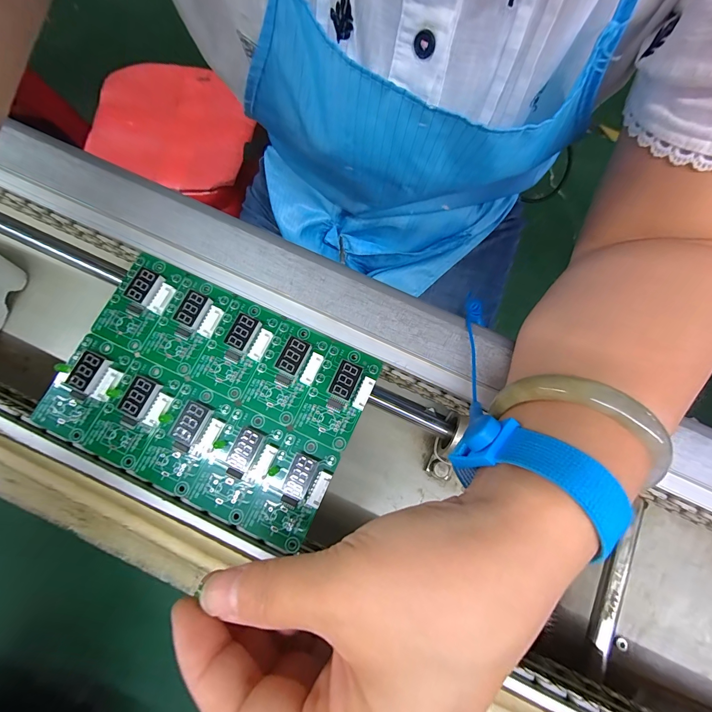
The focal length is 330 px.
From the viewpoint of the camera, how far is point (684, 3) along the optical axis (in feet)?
0.46

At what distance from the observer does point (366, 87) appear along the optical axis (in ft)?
0.50

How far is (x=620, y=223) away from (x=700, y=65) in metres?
0.08

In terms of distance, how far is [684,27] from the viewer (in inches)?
5.40

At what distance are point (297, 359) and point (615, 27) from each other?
0.22 m

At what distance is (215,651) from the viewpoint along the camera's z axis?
11.1 centimetres

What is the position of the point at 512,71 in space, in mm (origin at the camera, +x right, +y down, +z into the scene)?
(81, -146, 170)

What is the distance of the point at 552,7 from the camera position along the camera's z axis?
147mm

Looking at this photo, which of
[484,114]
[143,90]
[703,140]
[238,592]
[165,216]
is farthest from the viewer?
[143,90]

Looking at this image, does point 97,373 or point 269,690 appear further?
point 97,373

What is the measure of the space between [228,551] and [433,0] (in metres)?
0.30

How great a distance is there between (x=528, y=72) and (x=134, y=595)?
350 mm

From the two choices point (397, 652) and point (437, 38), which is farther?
point (437, 38)

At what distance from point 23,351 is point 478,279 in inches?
18.56

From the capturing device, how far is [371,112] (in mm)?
165

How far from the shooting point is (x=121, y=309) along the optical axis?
0.725 feet

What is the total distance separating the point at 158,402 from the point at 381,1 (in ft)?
0.81

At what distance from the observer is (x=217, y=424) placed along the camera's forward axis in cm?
20.1

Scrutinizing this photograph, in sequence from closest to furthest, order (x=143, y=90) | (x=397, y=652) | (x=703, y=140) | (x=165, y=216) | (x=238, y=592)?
1. (x=397, y=652)
2. (x=238, y=592)
3. (x=703, y=140)
4. (x=165, y=216)
5. (x=143, y=90)

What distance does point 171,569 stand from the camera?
0.577ft

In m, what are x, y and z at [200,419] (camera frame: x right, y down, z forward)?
(-0.093, 0.038, 0.200)

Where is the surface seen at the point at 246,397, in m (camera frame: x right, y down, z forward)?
(-0.068, 0.026, 0.210)
